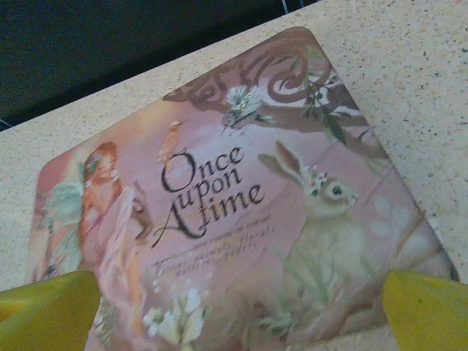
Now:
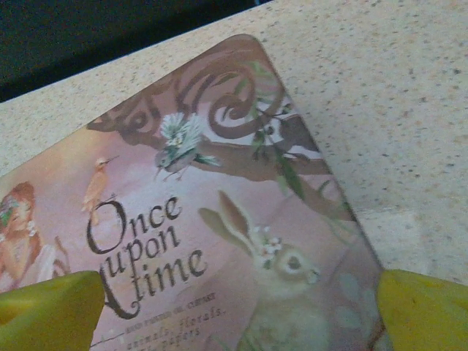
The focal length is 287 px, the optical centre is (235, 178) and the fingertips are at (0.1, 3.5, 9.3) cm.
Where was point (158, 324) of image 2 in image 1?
[221, 241]
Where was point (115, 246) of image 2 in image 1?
[185, 185]
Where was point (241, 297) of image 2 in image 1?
[292, 218]
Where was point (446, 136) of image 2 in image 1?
[458, 101]
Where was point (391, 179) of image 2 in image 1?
[413, 139]
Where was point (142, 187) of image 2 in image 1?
[210, 141]
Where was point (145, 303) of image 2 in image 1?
[211, 226]
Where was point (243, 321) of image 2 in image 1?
[294, 234]
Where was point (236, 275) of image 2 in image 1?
[288, 202]
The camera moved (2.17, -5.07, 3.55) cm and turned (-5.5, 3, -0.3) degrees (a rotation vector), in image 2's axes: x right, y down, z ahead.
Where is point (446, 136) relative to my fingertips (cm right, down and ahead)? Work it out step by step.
Same point in image 1: (458, 101)
Lens distortion: small
With the camera's turn undone = (458, 101) rotated by (5.5, -3, 0.3) degrees = (441, 75)
Disparity in y = 75 - 136 = -61 px
Pixels from centre = 75 - 178 = -103 px
Depth = (focal length * move down - pixels from centre * move ahead) / disparity = (287 * (-5.07) - (-103) * 3.55) / (-61) = (-1455.09 - (-365.65)) / (-61) = -1089.44 / (-61) = 17.9 cm
Right of the camera: about 13.4 cm
Down from the camera: about -2.7 cm
Offset = (right, down, depth) - fingertips = (13.4, -2.7, 17.9) - (0.1, 3.5, 9.3) = (13.3, -6.2, 8.6) cm
Between the fingers? no
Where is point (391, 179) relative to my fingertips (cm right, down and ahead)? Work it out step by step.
Same point in image 1: (413, 139)
Lens distortion: small
With the camera's turn undone = (413, 139) rotated by (5.5, -3, 0.3) degrees = (396, 113)
Disparity in y = 113 - 179 = -66 px
Pixels from centre = 113 - 178 = -65 px
Depth = (focal length * move down - pixels from centre * move ahead) / disparity = (287 * (-5.07) - (-65) * 3.55) / (-66) = (-1455.09 - (-230.75)) / (-66) = -1224.34 / (-66) = 18.6 cm
Right of the camera = (x - centre x) * depth / focal length = (391 - 235) * 18.6 / 287 = 10.1 cm
Down from the camera = (y - centre y) * depth / focal length = (179 - 178) * 18.6 / 287 = 0.1 cm
Offset = (right, down, depth) - fingertips = (10.1, 0.1, 18.6) - (0.1, 3.5, 9.3) = (10.0, -3.4, 9.3) cm
Between the fingers? no
